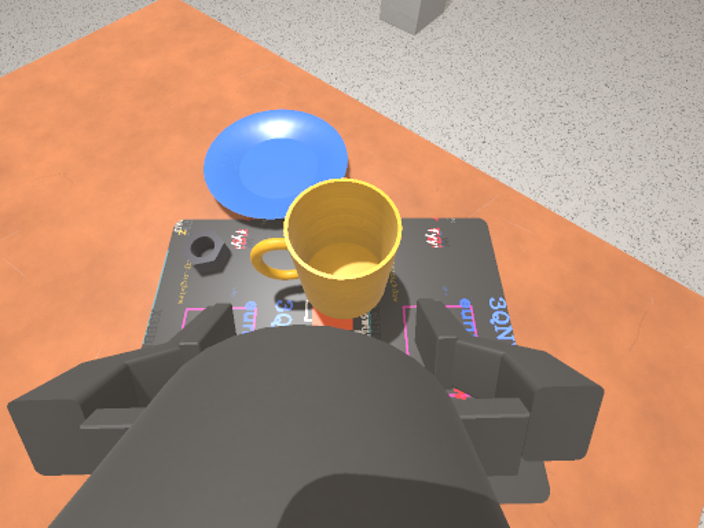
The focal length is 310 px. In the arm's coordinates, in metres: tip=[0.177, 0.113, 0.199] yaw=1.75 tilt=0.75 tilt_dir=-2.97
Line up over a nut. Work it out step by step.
Nut: pixel (201, 244)
Where the gripper would land, going straight down: (337, 368)
Gap right in the picture: about -0.148 m
Gap up in the picture: about 0.131 m
Picture right, in the arm's axes = (cos(yaw), sin(yaw)) = (cos(1.75), sin(1.75)) = (-0.178, 0.984)
Picture up, in the arm's axes = (-sin(yaw), cos(yaw)) = (-0.984, -0.178)
Move = gap right * picture right + gap up * picture up = -0.148 * (-0.178, 0.984) + 0.131 * (-0.984, -0.178) = (-0.103, -0.169) m
Target = tip + move = (0.177, 0.113) + (-0.103, -0.169) = (0.074, -0.056) m
Length of the move = sqrt((-0.103)^2 + (-0.169)^2) = 0.198 m
Lined up before the move (within 0.02 m)? 0.198 >= 0.02, so no
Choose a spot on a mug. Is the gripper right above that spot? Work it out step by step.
Mug: pixel (337, 245)
Where the gripper would land, going straight down: (337, 368)
Gap right in the picture: about 0.000 m
Gap up in the picture: about 0.130 m
Picture right, in the arm's axes = (cos(yaw), sin(yaw)) = (cos(1.75), sin(1.75)) = (-0.178, 0.984)
Picture up, in the arm's axes = (-sin(yaw), cos(yaw)) = (-0.984, -0.178)
Move = gap right * picture right + gap up * picture up = 0.000 * (-0.178, 0.984) + 0.130 * (-0.984, -0.178) = (-0.128, -0.023) m
Target = tip + move = (0.177, 0.113) + (-0.128, -0.023) = (0.049, 0.090) m
Length of the move = sqrt((-0.128)^2 + (-0.023)^2) = 0.130 m
Lined up (within 0.02 m)? 0.130 >= 0.02, so no
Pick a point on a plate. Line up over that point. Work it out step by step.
Plate: pixel (272, 161)
Where the gripper would land, going straight down: (337, 368)
Gap right in the picture: about -0.081 m
Gap up in the picture: about 0.254 m
Picture right, in the arm's axes = (cos(yaw), sin(yaw)) = (cos(1.75), sin(1.75)) = (-0.178, 0.984)
Picture up, in the arm's axes = (-sin(yaw), cos(yaw)) = (-0.984, -0.178)
Move = gap right * picture right + gap up * picture up = -0.081 * (-0.178, 0.984) + 0.254 * (-0.984, -0.178) = (-0.236, -0.125) m
Target = tip + move = (0.177, 0.113) + (-0.236, -0.125) = (-0.059, -0.012) m
Length of the move = sqrt((-0.236)^2 + (-0.125)^2) = 0.267 m
Lined up before the move (within 0.02 m)? 0.267 >= 0.02, so no
